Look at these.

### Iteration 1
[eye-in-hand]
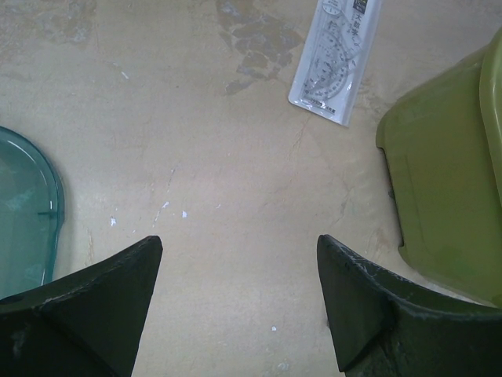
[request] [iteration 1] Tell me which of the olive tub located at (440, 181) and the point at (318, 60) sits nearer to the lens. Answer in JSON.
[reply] {"answer": "olive tub located at (440, 181)"}
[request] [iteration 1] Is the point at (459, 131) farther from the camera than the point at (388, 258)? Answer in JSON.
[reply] {"answer": false}

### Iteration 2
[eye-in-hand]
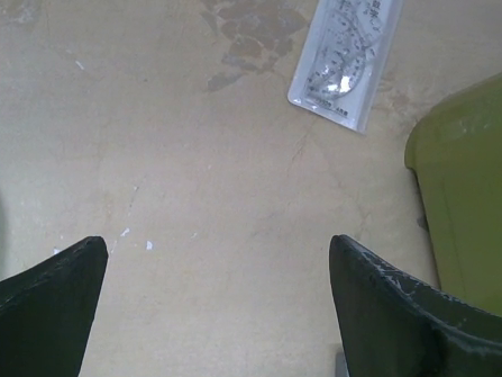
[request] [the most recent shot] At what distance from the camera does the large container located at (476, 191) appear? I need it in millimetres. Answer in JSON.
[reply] {"answer_mm": 326}
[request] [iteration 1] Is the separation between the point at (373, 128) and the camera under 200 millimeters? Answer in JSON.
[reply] {"answer": false}
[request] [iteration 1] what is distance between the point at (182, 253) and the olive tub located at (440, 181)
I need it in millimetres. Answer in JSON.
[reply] {"answer_mm": 266}
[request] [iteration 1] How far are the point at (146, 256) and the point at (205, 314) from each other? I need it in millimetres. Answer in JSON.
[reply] {"answer_mm": 228}
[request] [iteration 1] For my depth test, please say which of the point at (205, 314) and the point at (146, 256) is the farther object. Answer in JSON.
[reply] {"answer": "point at (205, 314)"}
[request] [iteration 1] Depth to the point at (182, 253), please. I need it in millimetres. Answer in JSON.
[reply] {"answer_mm": 324}
